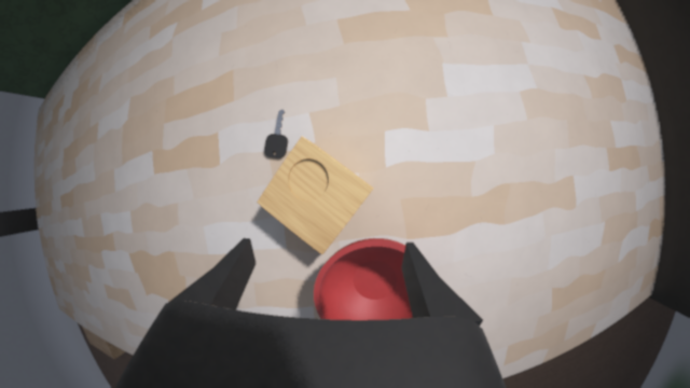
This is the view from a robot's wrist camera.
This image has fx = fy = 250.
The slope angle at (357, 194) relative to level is 0 degrees.
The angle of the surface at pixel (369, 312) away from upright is 51 degrees.
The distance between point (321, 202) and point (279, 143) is 8.0 centimeters.
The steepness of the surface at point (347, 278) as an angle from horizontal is 34 degrees.
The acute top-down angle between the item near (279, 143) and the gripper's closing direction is 82 degrees.
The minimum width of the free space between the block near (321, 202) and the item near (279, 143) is 1.3 centimeters.
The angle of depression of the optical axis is 83 degrees.
